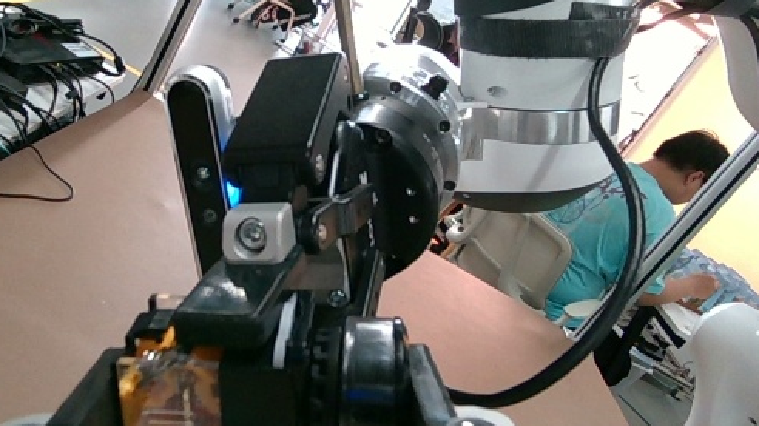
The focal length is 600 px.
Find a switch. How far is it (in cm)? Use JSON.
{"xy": [172, 415], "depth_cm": 12.8}
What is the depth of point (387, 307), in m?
1.11
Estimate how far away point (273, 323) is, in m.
0.14
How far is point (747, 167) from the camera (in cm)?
127.1
